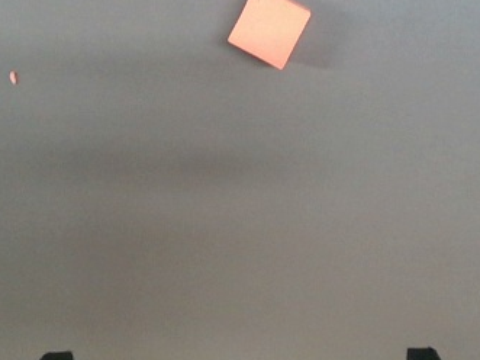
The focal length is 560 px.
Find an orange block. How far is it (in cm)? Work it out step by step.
Pixel: (270, 23)
Edges: (242, 12), (298, 40)
Span in the image = √((298 - 242)² + (40 - 12)²) = 63 px
Physical span ≈ 5.9 cm
Distance = focal length · physical span / span in the image = 560 · 5.9 / 63 = 52.4 cm
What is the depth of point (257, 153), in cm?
62.3
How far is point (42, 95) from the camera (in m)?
0.616
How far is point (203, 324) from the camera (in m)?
0.686
